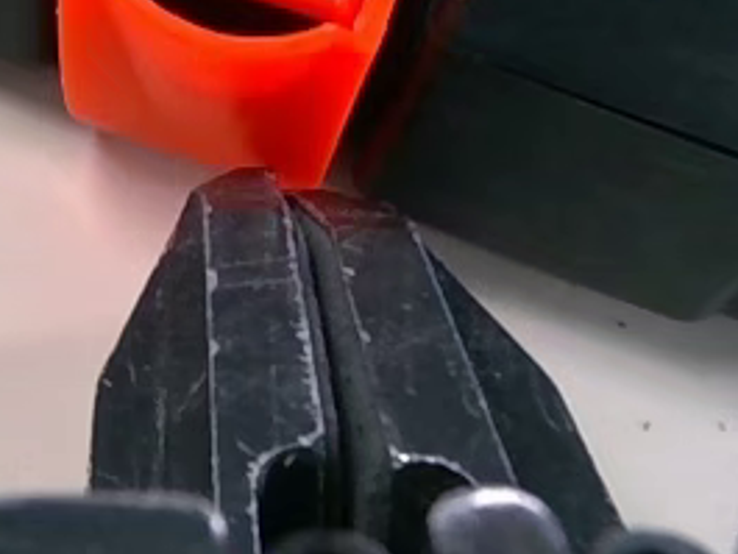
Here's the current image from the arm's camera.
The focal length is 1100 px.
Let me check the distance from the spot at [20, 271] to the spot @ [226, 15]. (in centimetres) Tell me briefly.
Around 3.4 cm.

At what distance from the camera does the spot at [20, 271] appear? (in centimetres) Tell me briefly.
Approximately 10.8 cm.

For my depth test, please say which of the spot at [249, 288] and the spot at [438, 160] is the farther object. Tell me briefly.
It would be the spot at [438, 160].

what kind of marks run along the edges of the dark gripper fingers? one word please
scratches

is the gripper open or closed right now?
it looks closed, or very nearly so, with just a thin gap between the fingers.

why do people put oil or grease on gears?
it cuts down friction and wear so the gears turn smoothly.

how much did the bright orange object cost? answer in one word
unknown

